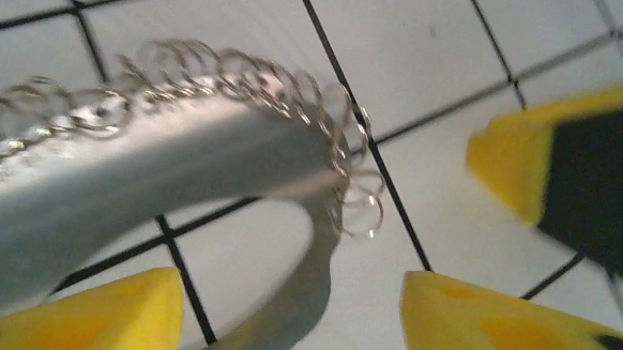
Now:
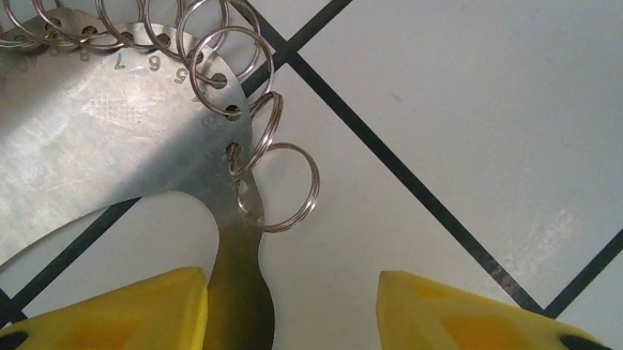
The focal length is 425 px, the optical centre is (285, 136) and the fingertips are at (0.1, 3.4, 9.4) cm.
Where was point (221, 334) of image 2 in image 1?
[277, 313]
